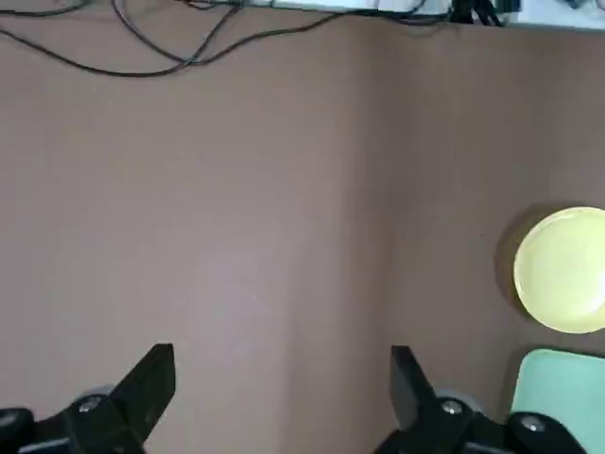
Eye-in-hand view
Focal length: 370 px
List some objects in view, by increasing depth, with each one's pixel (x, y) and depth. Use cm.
1. yellow bowl: [559, 269], 54.4 cm
2. mint green tray: [569, 388], 55.8 cm

